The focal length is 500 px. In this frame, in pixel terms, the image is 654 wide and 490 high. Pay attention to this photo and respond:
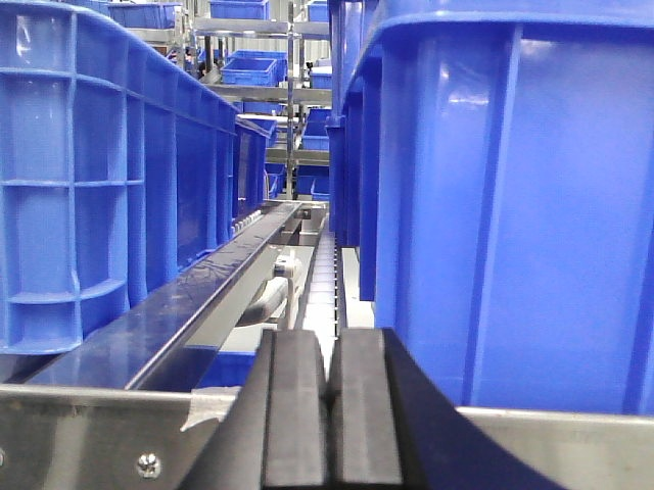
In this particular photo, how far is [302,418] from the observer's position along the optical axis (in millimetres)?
83

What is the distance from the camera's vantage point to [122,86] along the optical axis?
10.50 inches

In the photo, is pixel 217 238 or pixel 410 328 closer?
pixel 410 328

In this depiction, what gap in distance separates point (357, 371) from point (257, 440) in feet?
0.082

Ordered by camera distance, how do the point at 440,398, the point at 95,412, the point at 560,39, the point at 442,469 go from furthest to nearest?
the point at 95,412
the point at 560,39
the point at 440,398
the point at 442,469

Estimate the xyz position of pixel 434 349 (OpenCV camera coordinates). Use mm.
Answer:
(43, 48, 205)

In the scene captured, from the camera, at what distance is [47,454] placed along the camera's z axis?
0.196 m

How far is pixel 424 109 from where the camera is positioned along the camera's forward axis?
184 millimetres

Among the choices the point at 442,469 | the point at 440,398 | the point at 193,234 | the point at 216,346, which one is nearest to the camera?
the point at 442,469

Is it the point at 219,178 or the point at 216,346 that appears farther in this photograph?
the point at 219,178

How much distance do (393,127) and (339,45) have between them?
505 mm

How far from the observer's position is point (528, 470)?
0.225 feet

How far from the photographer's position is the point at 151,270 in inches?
13.02

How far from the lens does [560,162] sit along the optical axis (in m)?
0.183

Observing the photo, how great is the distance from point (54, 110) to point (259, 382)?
196 millimetres

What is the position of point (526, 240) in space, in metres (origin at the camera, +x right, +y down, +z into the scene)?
(0.074, 0.004, 0.189)

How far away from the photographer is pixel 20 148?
0.751ft

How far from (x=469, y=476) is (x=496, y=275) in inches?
5.37

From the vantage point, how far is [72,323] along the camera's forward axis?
25.0cm

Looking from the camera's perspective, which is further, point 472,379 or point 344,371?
point 472,379

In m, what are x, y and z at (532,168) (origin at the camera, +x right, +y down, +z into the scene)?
(0.074, -0.022, 0.184)

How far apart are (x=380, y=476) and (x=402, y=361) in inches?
1.09
